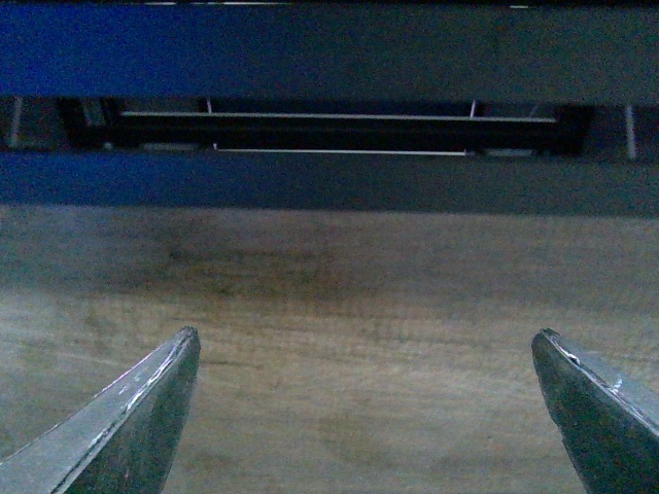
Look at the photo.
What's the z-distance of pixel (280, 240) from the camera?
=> 23.0cm
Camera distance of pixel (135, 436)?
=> 7.3cm
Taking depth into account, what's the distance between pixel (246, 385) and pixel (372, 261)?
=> 12.5cm
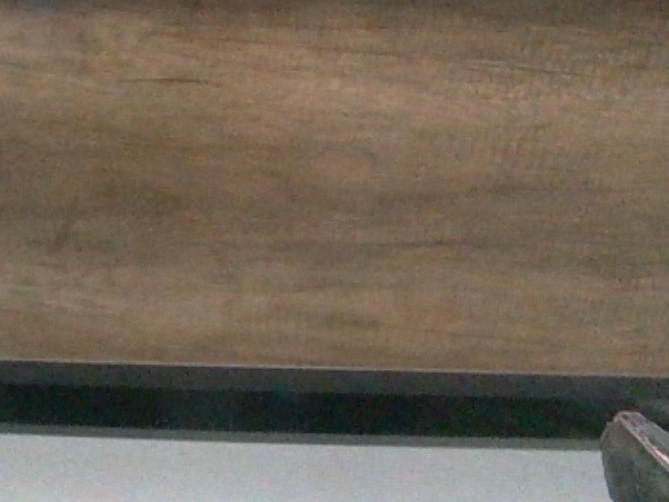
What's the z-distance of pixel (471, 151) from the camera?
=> 65.2cm
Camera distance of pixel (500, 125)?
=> 64.3cm
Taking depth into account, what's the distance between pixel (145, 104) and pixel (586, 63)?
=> 34.7cm
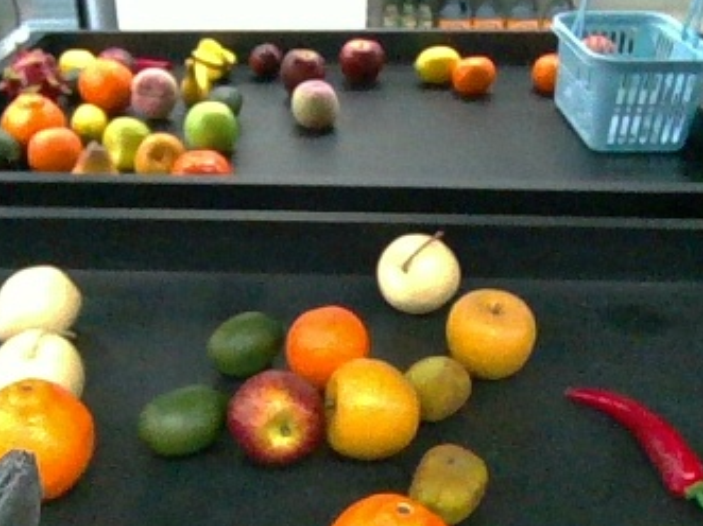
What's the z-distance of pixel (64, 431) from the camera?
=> 64.8cm
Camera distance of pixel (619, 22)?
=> 165.5cm
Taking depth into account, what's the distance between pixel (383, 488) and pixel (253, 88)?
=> 114.5cm
